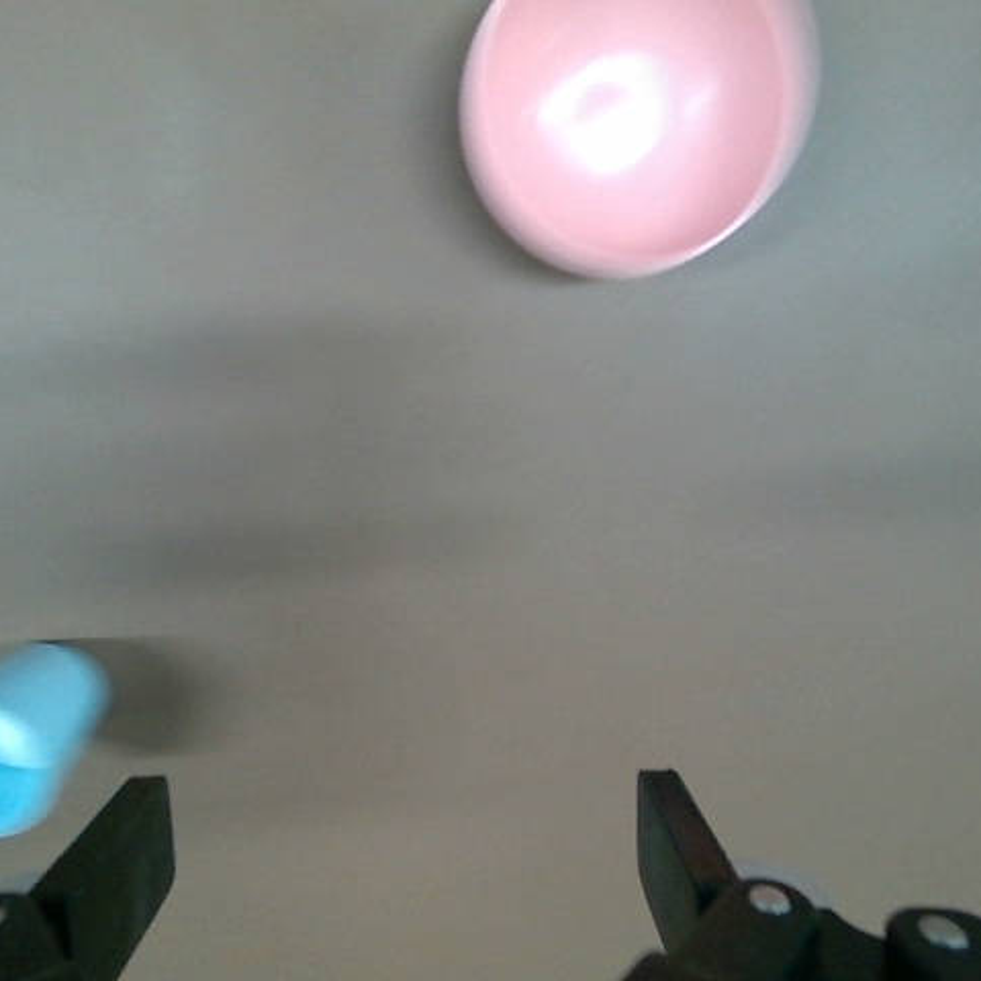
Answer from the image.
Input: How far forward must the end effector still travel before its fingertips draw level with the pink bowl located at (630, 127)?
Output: Around 0.219m to go.
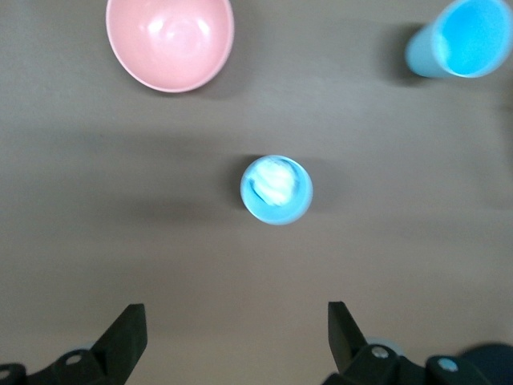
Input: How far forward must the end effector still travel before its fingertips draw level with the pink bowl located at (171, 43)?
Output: Around 0.231m to go.
